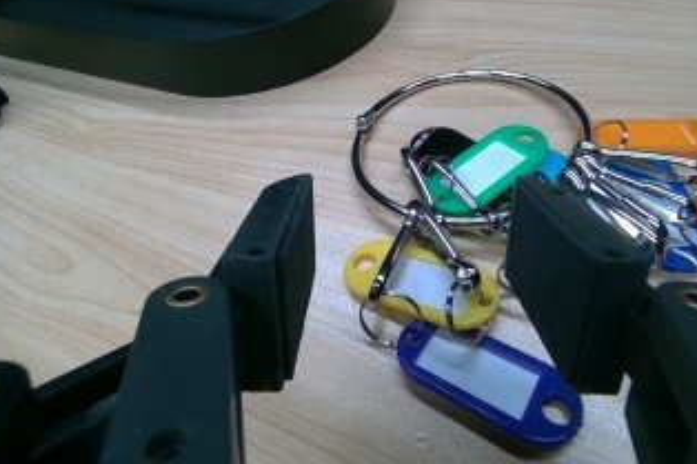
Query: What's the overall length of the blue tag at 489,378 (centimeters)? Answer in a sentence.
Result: In the real world, the longest dimension of the blue tag at 489,378 is about 4.8 centimeters.
